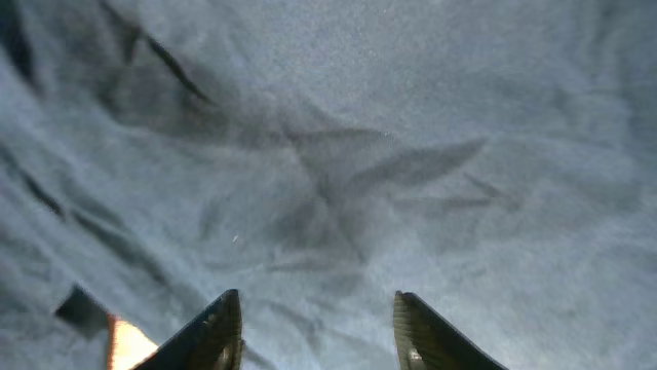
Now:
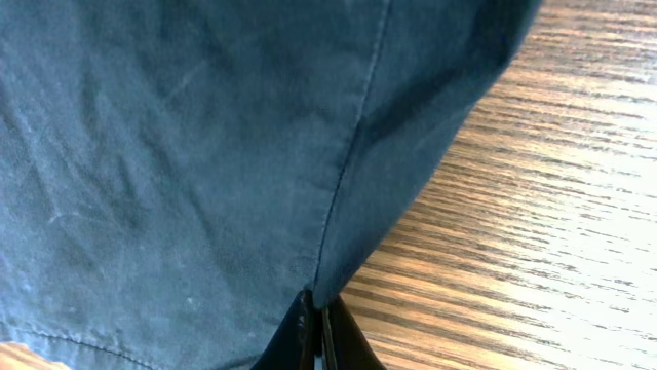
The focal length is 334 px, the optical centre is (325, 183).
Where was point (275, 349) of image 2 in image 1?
on the gripper
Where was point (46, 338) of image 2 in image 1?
out of view
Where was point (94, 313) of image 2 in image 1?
out of view
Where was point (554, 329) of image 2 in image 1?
out of view
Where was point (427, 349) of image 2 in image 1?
out of view
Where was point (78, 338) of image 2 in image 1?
out of view
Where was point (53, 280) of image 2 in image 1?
out of view
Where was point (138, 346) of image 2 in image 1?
out of view
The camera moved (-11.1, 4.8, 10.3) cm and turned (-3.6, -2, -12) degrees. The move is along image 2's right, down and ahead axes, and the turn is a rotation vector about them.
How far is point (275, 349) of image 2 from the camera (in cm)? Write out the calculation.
Match in image 1: it moves with the camera, so can't triangulate
Depth ≈ 6.1 cm
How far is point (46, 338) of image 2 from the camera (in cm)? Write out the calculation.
Match in image 1: out of view, so can't triangulate
Depth ≈ 15.2 cm
